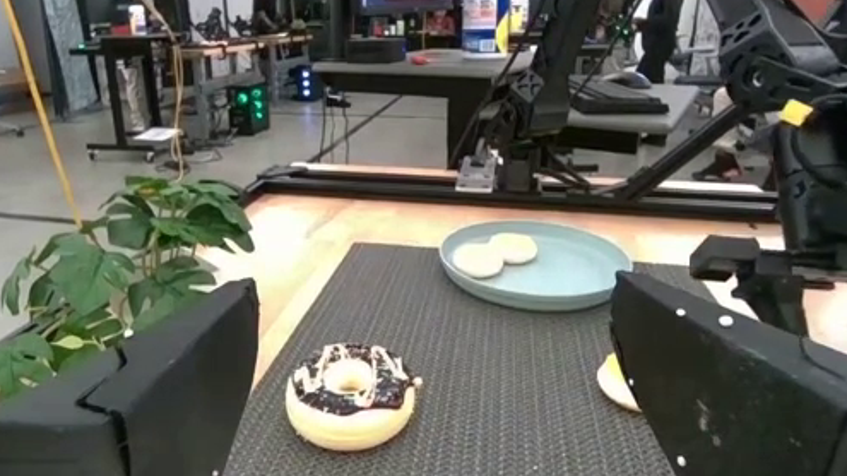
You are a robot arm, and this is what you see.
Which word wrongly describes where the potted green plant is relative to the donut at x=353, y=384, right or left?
right

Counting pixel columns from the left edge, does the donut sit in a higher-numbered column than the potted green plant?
yes

